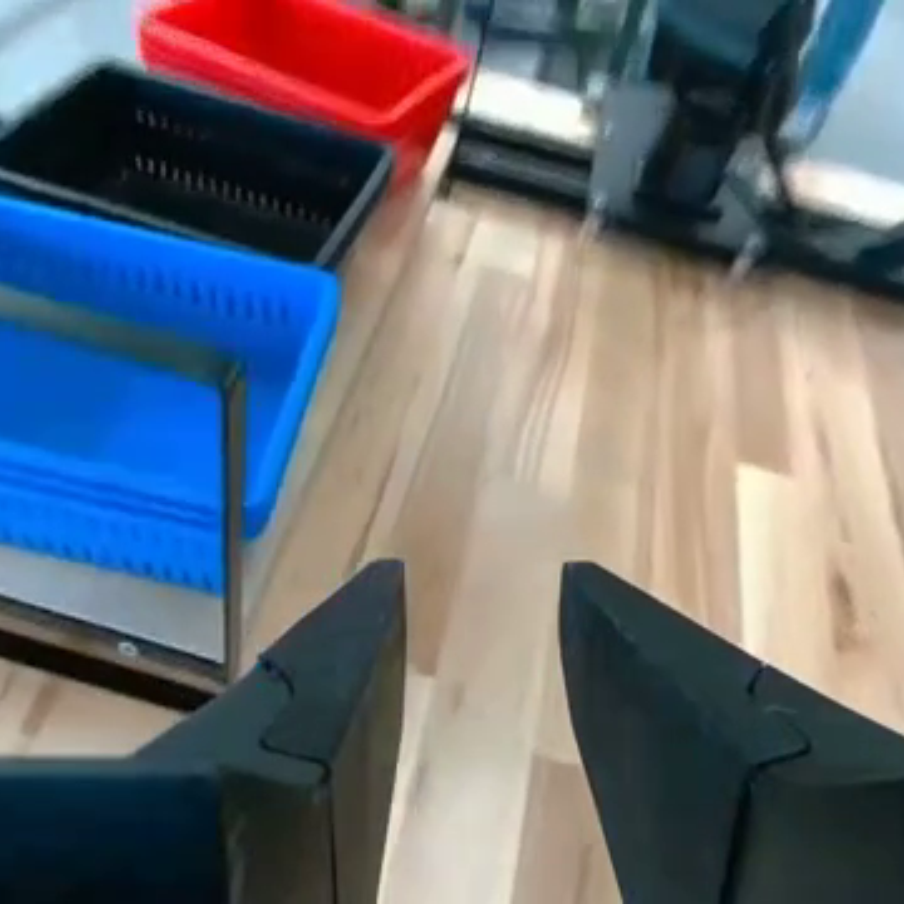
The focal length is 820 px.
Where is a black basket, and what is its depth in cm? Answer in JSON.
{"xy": [156, 154], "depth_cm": 42.5}
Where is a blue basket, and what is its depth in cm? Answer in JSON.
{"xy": [33, 468], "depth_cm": 24.5}
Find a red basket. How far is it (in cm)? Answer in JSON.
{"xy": [320, 59], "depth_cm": 49.1}
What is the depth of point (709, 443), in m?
0.46
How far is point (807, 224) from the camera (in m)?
0.58
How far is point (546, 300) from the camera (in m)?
0.52
